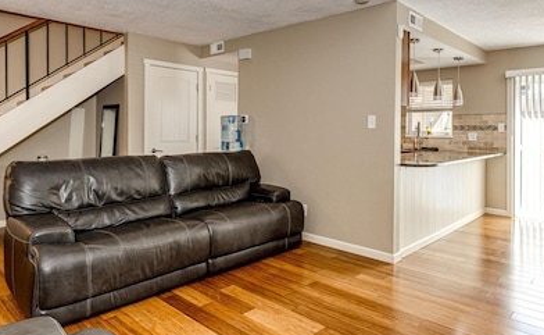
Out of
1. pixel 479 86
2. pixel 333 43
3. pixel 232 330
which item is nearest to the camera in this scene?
pixel 232 330

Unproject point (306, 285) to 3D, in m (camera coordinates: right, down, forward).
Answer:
(0.28, 0.90, 3.09)

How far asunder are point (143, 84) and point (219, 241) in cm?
278

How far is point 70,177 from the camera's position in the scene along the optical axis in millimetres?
3216

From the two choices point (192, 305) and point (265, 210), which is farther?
point (265, 210)

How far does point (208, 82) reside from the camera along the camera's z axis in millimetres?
5876

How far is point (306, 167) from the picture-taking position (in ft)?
13.9

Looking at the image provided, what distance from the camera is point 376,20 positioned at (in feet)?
11.3

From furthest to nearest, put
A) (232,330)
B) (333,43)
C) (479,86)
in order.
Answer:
(479,86)
(333,43)
(232,330)

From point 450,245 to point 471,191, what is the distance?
1.29m

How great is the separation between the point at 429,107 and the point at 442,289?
2913 millimetres

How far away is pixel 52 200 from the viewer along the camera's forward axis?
3.13m

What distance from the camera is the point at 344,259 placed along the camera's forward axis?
3658 millimetres

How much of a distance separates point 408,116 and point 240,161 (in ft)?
10.9

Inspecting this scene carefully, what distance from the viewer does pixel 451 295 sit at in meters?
2.76

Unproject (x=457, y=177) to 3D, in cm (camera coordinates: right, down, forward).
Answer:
(223, 12, 444)

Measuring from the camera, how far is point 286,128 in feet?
14.5

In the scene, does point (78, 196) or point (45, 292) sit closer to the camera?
point (45, 292)

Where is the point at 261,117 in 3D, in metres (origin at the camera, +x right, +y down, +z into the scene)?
(-0.10, -0.61, 4.73)

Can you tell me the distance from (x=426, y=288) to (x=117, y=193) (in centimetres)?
255

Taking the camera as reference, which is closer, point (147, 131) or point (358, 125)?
point (358, 125)

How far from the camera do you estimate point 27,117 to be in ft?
14.8

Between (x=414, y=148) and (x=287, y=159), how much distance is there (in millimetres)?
2190
